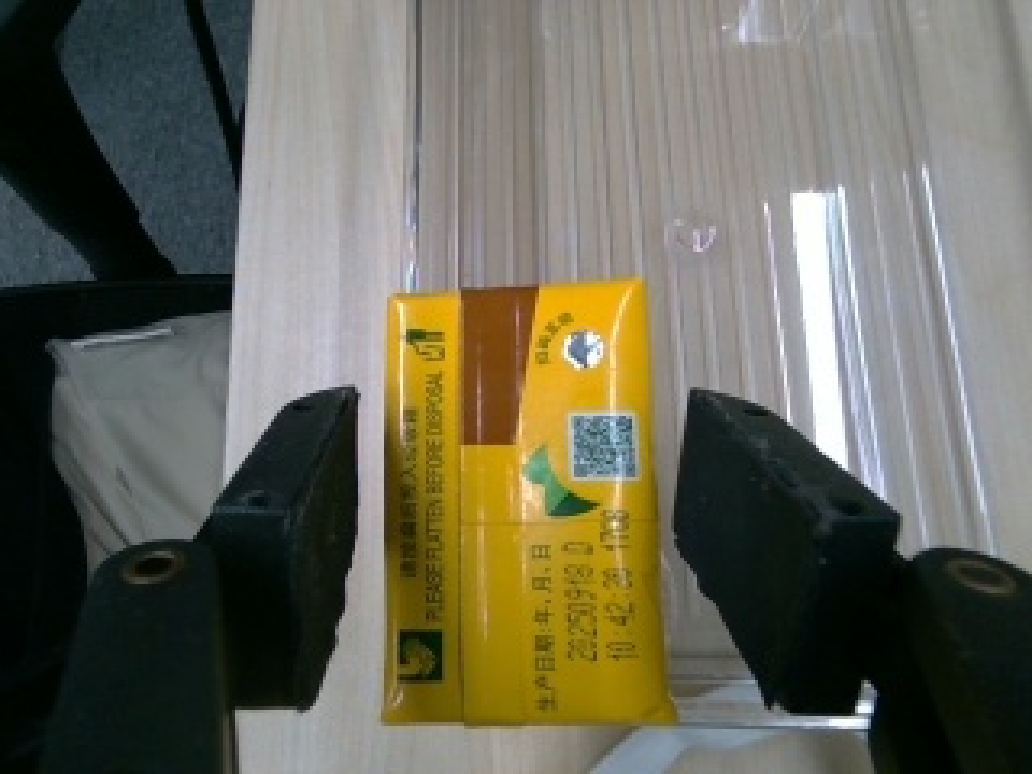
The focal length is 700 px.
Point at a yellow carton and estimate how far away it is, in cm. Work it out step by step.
Pixel: (524, 643)
Edges: (521, 287), (530, 719)
Apparent size = √((530 - 521)² + (719 - 287)²) = 432 px
Physical size ≈ 6.1 cm
Distance from the camera = focal length · physical size / apparent size = 700 · 6.1 / 432 = 9.9 cm
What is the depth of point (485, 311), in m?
0.106
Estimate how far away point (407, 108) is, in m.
0.250
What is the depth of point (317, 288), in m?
0.235
